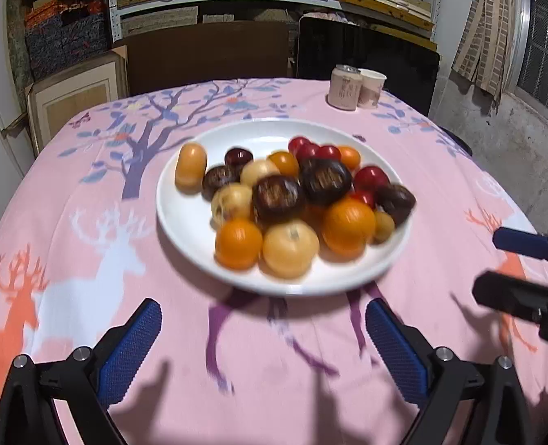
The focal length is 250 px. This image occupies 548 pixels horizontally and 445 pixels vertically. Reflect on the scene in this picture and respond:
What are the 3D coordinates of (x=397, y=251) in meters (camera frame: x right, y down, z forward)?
(0.101, 0.023, 0.186)

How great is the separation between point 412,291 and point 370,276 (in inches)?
2.90

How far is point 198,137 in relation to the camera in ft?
0.94

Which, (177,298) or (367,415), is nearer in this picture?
(367,415)

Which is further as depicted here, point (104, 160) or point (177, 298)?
point (104, 160)

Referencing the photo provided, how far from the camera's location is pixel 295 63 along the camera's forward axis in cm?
112.7

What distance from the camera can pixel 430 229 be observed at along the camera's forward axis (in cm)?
25.9

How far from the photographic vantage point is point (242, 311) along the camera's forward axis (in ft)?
0.60

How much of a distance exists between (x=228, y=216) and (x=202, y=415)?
151 millimetres

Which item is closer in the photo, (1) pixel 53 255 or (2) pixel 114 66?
(1) pixel 53 255

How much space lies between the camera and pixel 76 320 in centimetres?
14.8

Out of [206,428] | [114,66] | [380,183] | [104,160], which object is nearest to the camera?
[206,428]

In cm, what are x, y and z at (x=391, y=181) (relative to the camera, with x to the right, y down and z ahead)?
(13.4, -4.8, 26.3)

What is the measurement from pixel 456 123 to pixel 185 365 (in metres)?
1.87

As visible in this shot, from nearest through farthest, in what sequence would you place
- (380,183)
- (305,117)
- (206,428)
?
(206,428) → (380,183) → (305,117)

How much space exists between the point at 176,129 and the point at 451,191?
443 millimetres

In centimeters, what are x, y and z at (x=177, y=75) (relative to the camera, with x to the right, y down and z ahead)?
(-47.3, -74.5, 104.0)

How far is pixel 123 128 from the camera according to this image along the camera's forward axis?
0.37m

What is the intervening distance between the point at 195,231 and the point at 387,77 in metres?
1.52

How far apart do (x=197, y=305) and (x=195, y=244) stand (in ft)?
0.16

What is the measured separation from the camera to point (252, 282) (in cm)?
16.1

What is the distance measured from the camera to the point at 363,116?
1.546 ft

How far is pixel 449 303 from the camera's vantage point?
0.634ft
